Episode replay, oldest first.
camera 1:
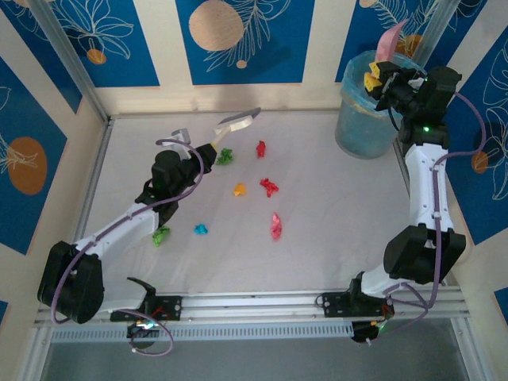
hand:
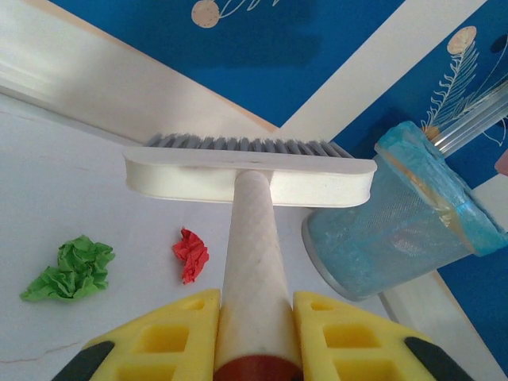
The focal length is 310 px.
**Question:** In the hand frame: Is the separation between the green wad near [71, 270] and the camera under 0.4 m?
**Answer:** Yes.

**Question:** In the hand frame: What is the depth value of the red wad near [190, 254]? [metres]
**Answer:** 0.386 m.

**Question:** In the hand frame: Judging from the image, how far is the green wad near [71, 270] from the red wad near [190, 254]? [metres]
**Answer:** 0.135 m.

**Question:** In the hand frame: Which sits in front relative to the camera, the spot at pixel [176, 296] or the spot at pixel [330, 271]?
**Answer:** The spot at pixel [176, 296].

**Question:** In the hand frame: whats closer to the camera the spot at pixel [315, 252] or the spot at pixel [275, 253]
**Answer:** The spot at pixel [275, 253].

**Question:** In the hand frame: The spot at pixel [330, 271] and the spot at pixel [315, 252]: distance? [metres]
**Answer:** 0.044 m.

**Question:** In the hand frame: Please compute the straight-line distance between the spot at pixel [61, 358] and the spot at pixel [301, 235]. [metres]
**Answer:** 0.472 m.

